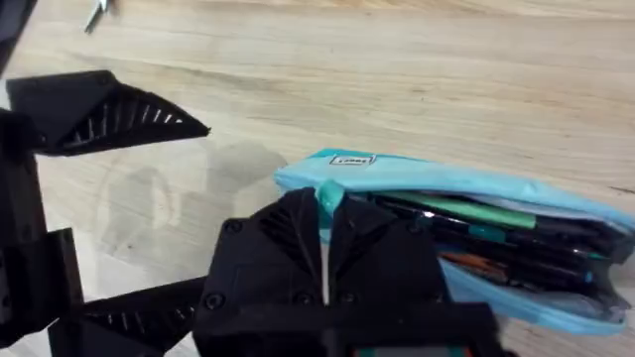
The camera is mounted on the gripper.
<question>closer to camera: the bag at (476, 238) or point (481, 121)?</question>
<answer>The bag at (476, 238).</answer>
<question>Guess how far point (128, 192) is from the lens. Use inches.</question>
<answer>16.2 in.</answer>
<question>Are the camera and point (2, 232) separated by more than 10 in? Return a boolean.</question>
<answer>False</answer>
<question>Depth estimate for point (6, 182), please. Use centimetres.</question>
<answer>18.0 cm.</answer>
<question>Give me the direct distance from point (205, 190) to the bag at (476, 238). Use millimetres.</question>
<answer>268 mm.</answer>
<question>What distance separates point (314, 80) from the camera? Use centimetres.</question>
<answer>36.8 cm.</answer>
